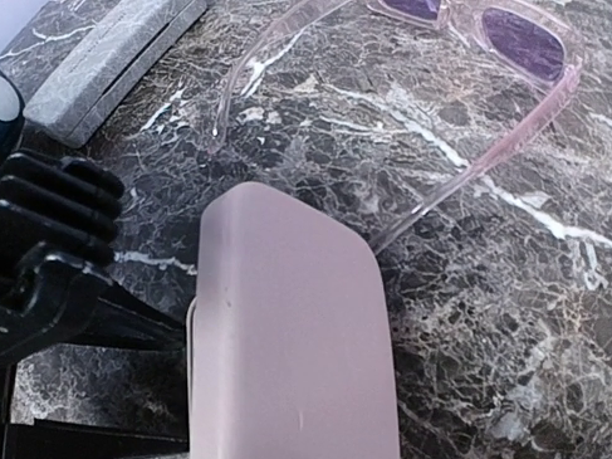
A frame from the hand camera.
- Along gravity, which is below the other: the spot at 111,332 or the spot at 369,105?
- It's the spot at 369,105.
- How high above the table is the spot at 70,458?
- It's 63 millimeters up.
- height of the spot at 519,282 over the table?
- Its height is 0 millimeters.
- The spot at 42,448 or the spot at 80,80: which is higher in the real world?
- The spot at 42,448 is higher.
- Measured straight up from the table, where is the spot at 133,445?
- Its height is 41 millimeters.
